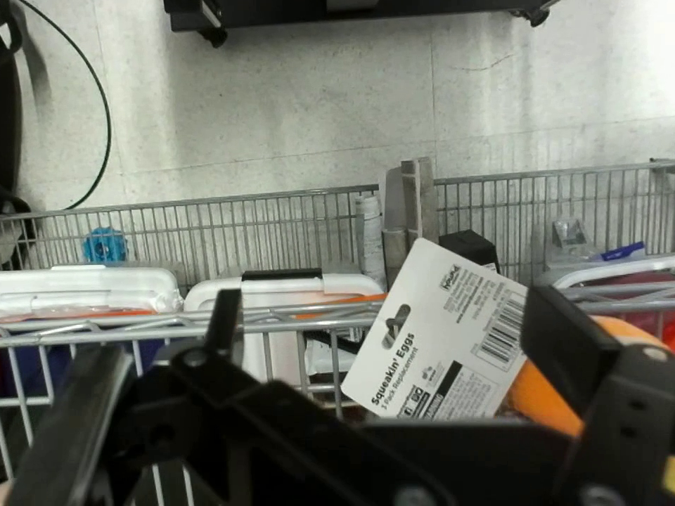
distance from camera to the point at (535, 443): 94 millimetres.
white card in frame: Yes.
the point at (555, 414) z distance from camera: 260 millimetres.
